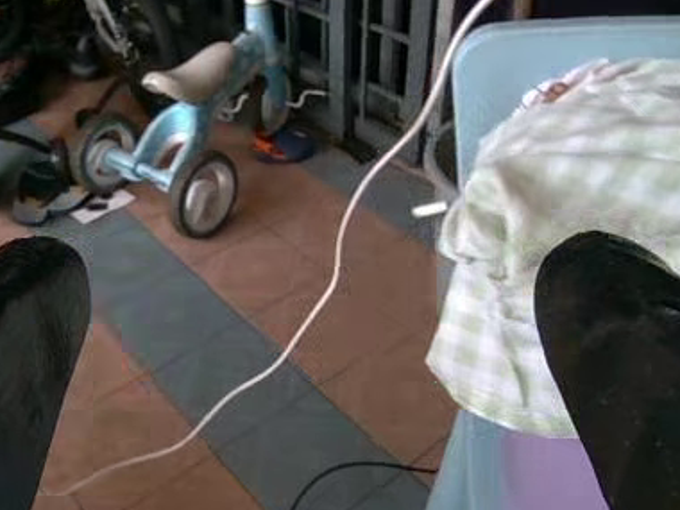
Question: In this picture, how far from the camera is the spot at (178, 269)? Use cm.
Answer: 132.3 cm

Question: Does the camera see the spot at (108, 210) from a shorter distance than the spot at (47, 383)? Return a boolean.
Answer: false

Question: What's the distance from my viewpoint to the spot at (643, 362)? Use cm.
Answer: 8.0 cm

Question: The spot at (335, 455) and the spot at (616, 185): which one is nearer to the camera?
Answer: the spot at (616, 185)

Question: Depth estimate for the spot at (29, 324), please. Use cm.
Answer: 7.7 cm

Question: Distance between the spot at (335, 455) and the spot at (616, 185) please
Use cm.
Answer: 71.5 cm

Question: What's the length of the vector from the spot at (29, 324) to the spot at (108, 210)? Use cm.
Answer: 145.4 cm

